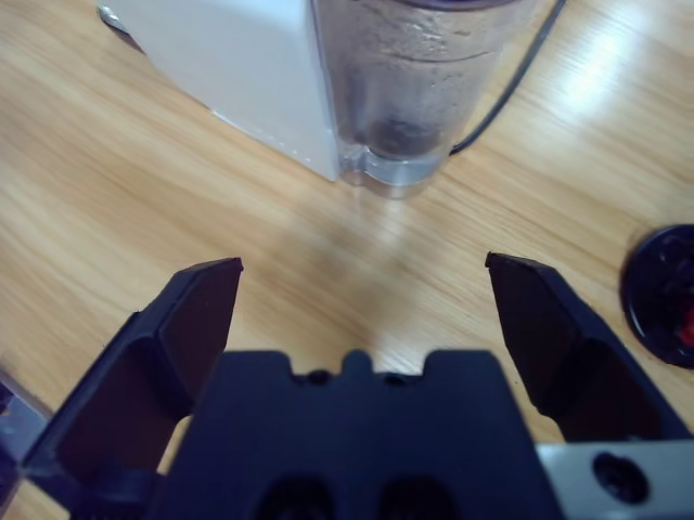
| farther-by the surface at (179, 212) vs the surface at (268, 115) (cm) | 5.1 |
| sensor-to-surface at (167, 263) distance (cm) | 25.2 |
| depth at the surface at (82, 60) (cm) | 28.0 |
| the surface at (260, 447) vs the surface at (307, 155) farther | surface at (307, 155) |
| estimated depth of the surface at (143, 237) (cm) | 25.6 |
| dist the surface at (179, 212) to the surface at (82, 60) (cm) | 18.0 |
